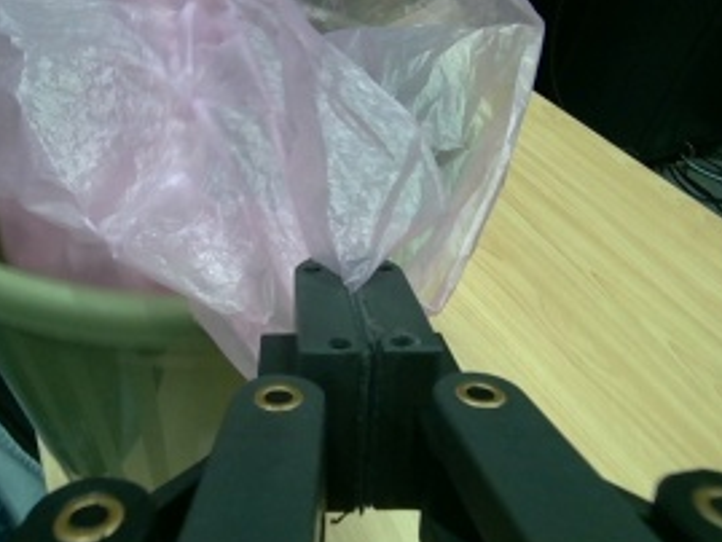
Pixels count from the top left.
<question>What's the z-distance of the surface at column 216, row 519 from the camera?</question>
<answer>5.1 cm</answer>
<question>Estimate the camera's range to the surface at column 379, row 124.</question>
<answer>13.3 cm</answer>
<question>The surface at column 629, row 52 is further than the surface at column 615, row 363 by how much?</question>
<answer>120.3 cm</answer>
<question>How far is the surface at column 615, row 363 to the surface at column 379, row 124?</question>
<answer>34.8 cm</answer>
<question>The surface at column 564, row 17 is how far from the camera?</question>
<answer>162.4 cm</answer>
<question>From the camera, how far is the surface at column 240, row 304?</question>
<answer>11.2 cm</answer>
<question>What is the distance between the camera and the surface at column 285, row 462?</question>
<answer>5.9 cm</answer>
